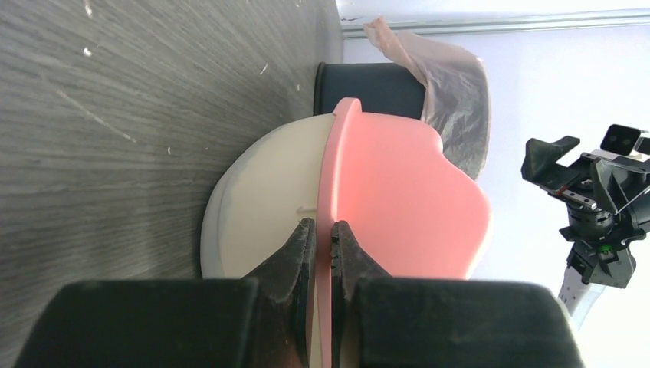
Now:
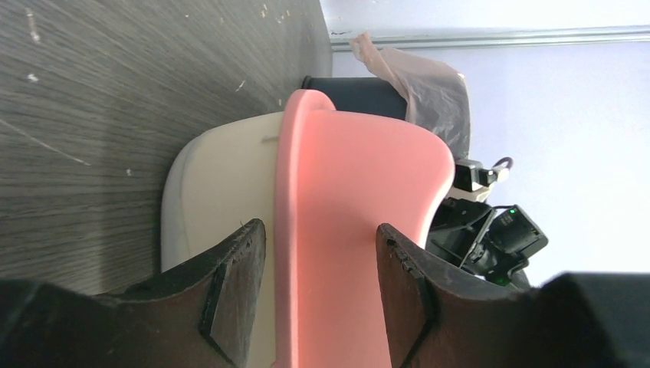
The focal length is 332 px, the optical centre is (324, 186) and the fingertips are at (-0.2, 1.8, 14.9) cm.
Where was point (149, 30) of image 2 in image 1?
[184, 8]
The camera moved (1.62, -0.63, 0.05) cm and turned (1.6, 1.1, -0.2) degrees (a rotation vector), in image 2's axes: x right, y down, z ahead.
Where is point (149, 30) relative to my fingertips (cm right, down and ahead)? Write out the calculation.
In image 1: (184, 8)
Lens distortion: small
Corrected for the turn = (184, 8) rotated by (-1.6, -1.1, 0.2) degrees = (179, 18)
Disparity in x = 179 − 149 = 30 px
Pixels from centre = 179 − 324 = -145 px
Depth = (focal length × move right − pixels from centre × move ahead) / disparity = (332 × 1.62 − (-145) × 0.05) / 30 = (537.84 − (-7.25)) / 30 = 545.09 / 30 = 18.2 cm
Right of the camera ≈ -9.8 cm
Down from the camera ≈ -8.6 cm
From the fingertips = (right, down, depth) − fingertips = (-9.8, -8.6, 18.2) − (-0.2, 1.8, 14.9) = (-9.6, -10.4, 3.3) cm
Is that point where the fingertips would close? no
